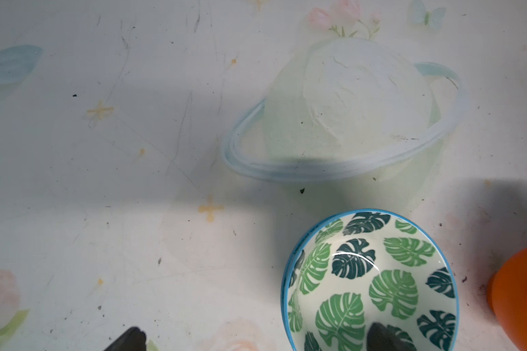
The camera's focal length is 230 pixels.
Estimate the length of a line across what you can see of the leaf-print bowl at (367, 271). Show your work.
Physical span ≈ 12.6 cm
Opposite edges: (282, 319), (451, 275)
Apparent span = √((451 - 282)² + (319 - 275)²) = 175 px
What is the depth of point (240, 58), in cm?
23.5
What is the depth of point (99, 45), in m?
0.22
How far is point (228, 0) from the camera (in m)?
0.24
